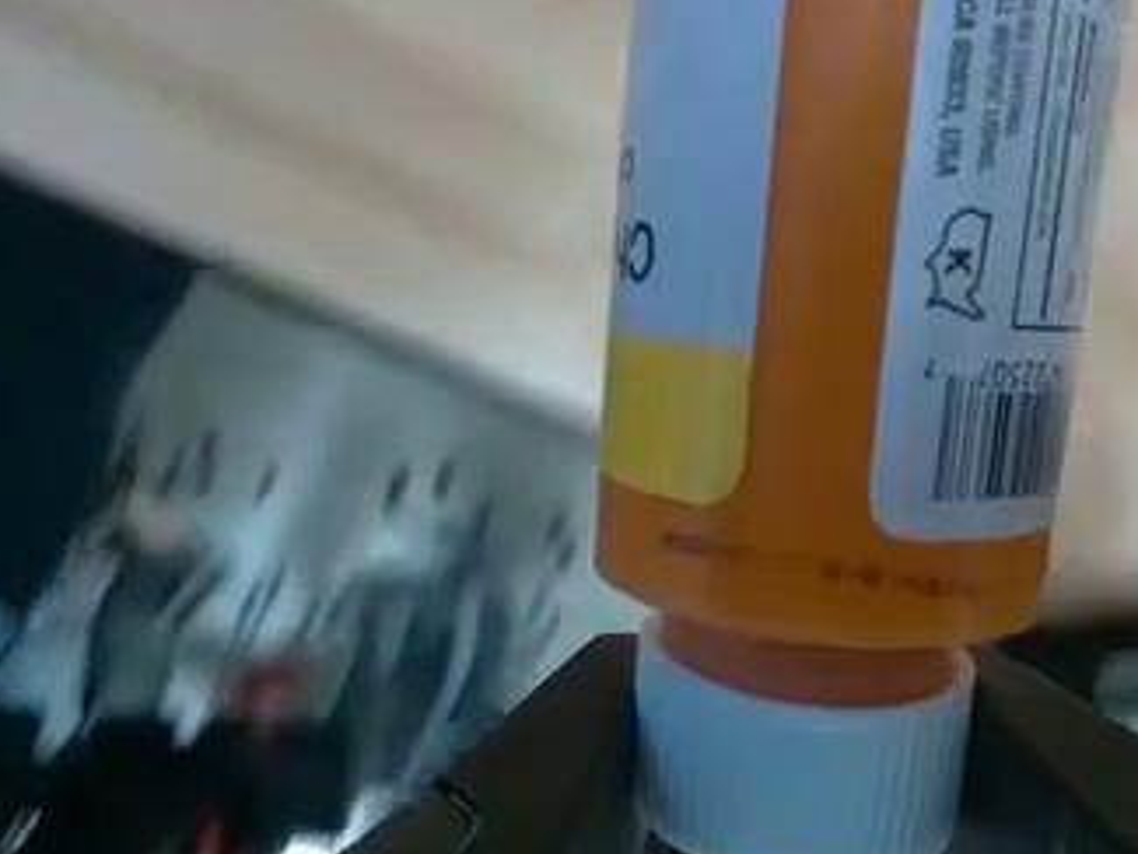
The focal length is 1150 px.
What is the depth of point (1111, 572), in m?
0.365
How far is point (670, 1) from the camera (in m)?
0.076
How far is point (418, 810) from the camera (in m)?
0.071
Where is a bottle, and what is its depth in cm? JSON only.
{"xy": [877, 47], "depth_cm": 7.1}
